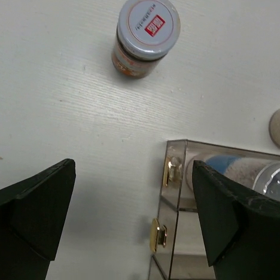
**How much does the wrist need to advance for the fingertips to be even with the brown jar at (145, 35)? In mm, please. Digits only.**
137

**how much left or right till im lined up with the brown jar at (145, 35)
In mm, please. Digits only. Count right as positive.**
9

